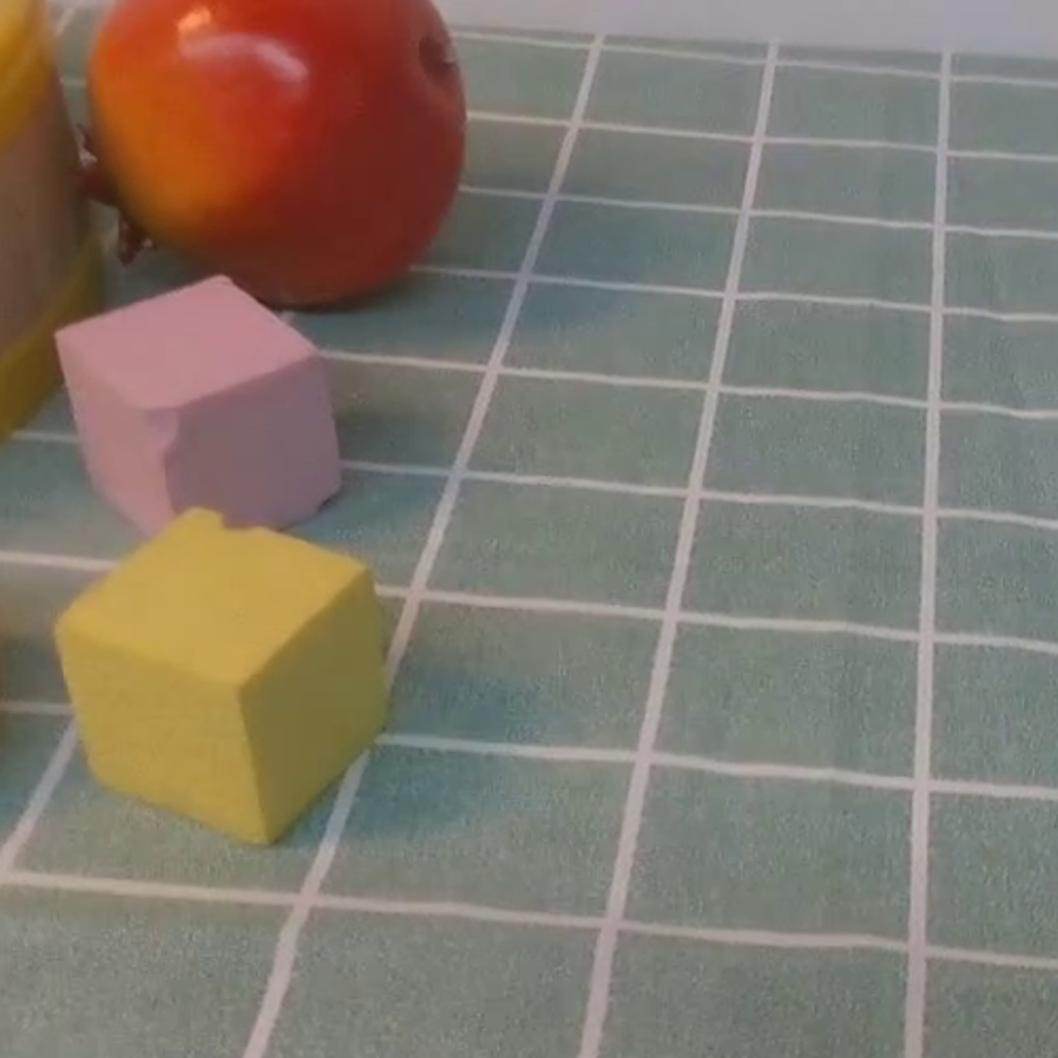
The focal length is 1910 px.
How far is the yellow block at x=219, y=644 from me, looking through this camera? Somewhere near 29.2 cm.
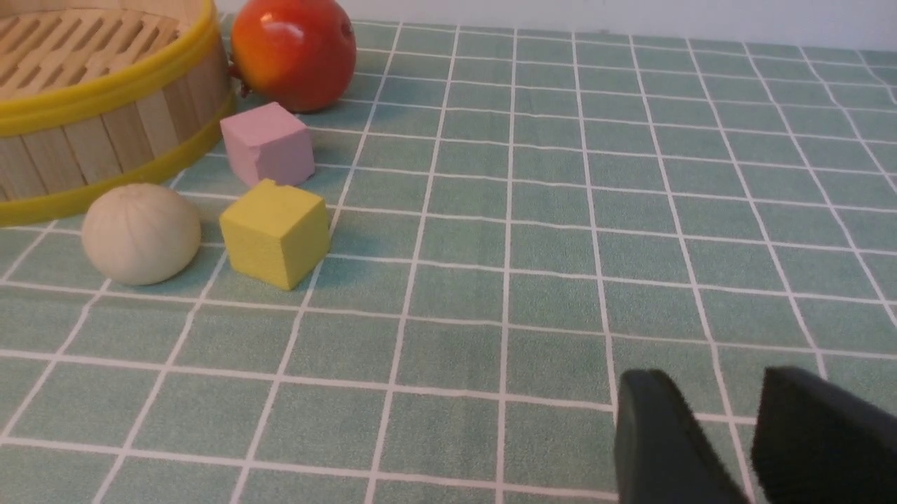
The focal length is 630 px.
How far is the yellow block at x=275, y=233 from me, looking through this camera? Somewhere near 28.7 cm.
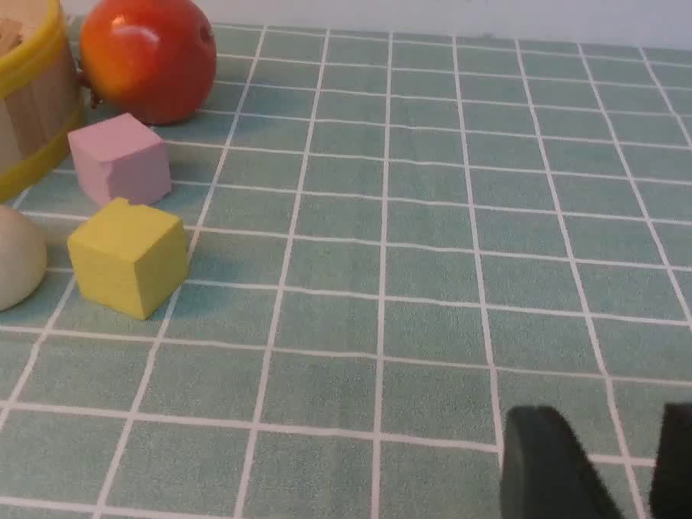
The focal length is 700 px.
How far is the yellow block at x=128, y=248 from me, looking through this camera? Somewhere near 29.2 cm.
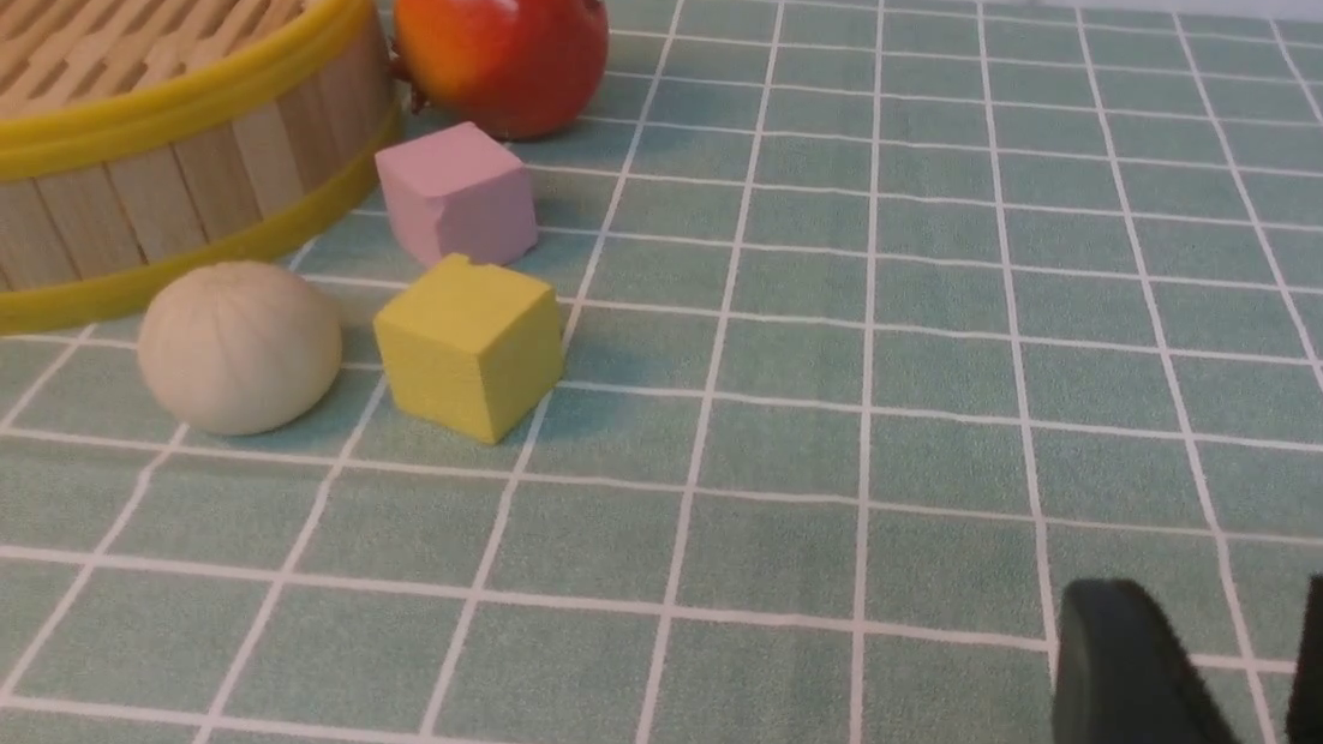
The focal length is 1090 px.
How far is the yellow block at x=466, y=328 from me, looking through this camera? Somewhere near 29.2 cm.
